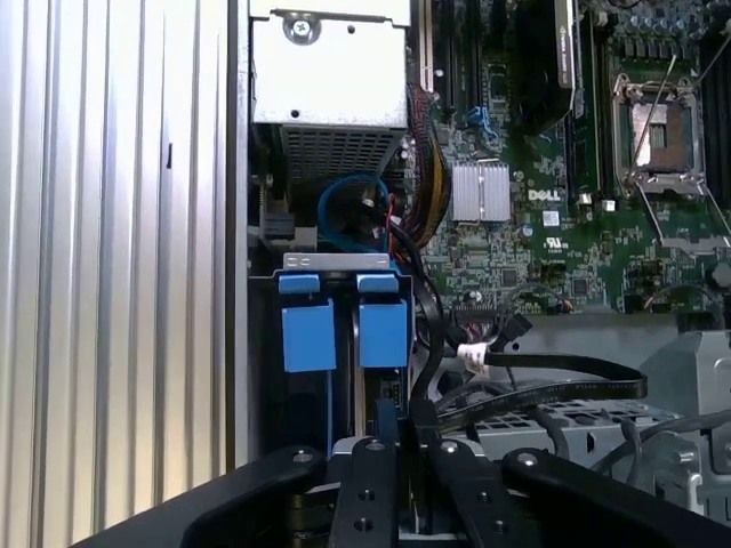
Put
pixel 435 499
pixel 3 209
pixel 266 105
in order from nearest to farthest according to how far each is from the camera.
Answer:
1. pixel 435 499
2. pixel 266 105
3. pixel 3 209

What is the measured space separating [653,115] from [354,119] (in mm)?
301

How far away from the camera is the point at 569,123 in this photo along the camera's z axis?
0.343 meters

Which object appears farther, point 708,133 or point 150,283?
point 708,133

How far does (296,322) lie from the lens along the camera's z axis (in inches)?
7.16

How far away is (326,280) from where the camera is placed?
189 mm

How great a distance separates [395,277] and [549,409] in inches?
6.83

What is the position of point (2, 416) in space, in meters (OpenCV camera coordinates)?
(-0.247, 0.093, 0.304)

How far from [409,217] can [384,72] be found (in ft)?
0.335

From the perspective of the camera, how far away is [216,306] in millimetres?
332

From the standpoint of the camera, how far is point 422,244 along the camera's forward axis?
0.273 m

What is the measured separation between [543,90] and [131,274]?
0.307 meters

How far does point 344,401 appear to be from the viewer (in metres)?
0.204

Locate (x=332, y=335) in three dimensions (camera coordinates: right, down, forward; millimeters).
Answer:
(-14, 23, 184)

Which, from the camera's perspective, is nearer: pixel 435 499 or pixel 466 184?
pixel 435 499

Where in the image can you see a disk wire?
(425,383)

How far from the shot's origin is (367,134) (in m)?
0.190

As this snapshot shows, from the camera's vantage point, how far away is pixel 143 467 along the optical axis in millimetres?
316
